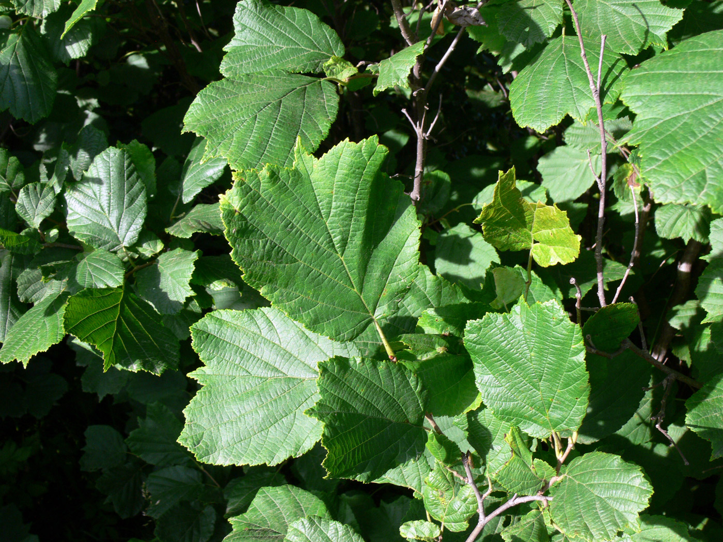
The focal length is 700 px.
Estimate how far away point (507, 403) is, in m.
0.337
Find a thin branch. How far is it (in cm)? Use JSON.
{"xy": [634, 246], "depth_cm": 43.8}
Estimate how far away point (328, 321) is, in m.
0.350
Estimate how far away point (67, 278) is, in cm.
49.6
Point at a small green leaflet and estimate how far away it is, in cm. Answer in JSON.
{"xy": [325, 238], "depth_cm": 35.0}
